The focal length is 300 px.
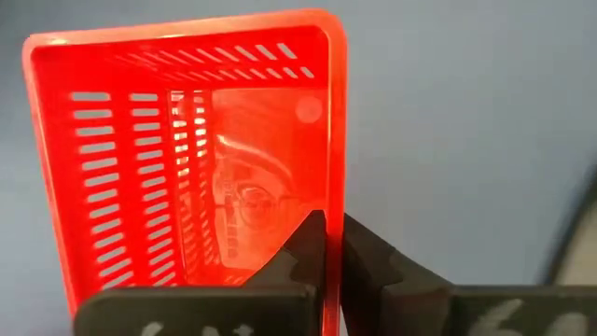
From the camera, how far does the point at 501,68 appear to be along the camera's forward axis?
0.946 feet

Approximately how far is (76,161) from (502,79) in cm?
34.4

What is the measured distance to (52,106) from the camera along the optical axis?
0.391 feet

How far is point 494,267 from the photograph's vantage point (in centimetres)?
31.9

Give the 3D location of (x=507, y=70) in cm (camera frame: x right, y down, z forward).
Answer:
(20.0, -9.7, 28.9)

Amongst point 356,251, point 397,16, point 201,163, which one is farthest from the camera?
point 397,16

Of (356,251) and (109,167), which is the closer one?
(356,251)

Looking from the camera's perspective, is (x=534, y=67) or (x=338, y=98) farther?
(x=534, y=67)

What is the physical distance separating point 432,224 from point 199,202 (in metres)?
0.235

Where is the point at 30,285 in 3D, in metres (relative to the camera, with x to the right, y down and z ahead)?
(-0.249, 0.105, 0.275)

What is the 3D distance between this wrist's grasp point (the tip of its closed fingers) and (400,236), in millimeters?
223

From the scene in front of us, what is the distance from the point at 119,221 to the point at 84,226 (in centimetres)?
2.0

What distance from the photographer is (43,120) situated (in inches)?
4.59

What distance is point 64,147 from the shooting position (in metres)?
0.126

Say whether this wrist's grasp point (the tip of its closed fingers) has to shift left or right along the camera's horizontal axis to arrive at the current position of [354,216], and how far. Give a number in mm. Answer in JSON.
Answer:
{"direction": "right", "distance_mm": 43}

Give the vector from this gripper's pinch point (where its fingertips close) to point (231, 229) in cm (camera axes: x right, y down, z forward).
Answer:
(-5.6, 2.0, 9.2)

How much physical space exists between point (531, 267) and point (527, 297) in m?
0.371

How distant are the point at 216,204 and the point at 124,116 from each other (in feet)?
0.251

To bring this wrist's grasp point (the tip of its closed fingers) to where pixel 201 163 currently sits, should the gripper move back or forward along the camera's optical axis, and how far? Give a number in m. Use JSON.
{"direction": "forward", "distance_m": 0.084}

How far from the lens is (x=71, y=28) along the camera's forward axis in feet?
0.871

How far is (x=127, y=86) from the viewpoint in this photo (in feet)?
0.497

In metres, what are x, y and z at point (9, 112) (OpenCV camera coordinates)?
(-0.260, -0.052, 0.266)

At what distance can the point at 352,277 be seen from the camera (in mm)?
76

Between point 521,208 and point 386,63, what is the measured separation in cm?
21.0

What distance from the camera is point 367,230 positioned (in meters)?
0.087

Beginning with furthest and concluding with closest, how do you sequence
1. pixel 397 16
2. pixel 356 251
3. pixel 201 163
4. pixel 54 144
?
pixel 397 16 > pixel 201 163 > pixel 54 144 > pixel 356 251

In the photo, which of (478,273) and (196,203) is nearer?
(196,203)
